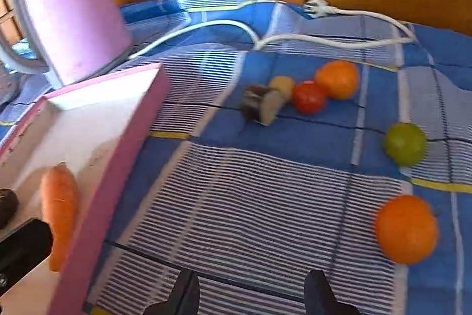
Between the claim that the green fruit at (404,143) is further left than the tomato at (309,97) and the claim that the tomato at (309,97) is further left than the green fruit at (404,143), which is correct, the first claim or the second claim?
the second claim
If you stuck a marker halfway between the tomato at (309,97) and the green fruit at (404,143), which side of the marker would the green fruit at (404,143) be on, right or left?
right
